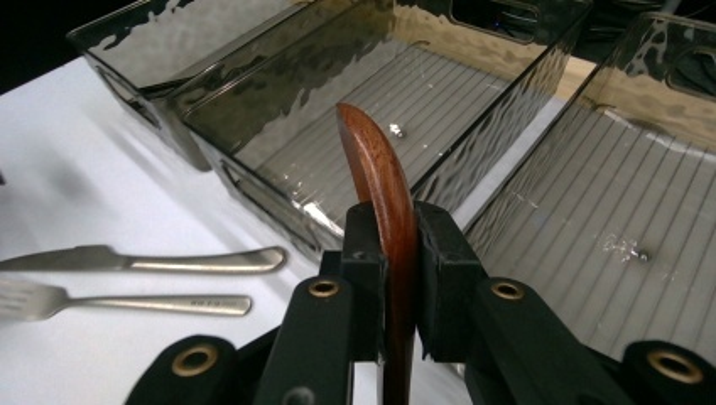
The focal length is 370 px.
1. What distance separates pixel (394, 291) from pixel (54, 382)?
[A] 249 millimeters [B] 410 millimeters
[A]
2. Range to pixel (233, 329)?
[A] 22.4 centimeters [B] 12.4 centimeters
[A]
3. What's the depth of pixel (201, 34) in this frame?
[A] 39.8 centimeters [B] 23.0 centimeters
[A]
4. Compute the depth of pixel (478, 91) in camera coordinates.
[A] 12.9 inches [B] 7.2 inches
[A]
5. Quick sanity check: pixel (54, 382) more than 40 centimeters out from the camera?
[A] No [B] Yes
[A]
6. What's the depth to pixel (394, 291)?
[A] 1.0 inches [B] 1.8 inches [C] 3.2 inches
[C]
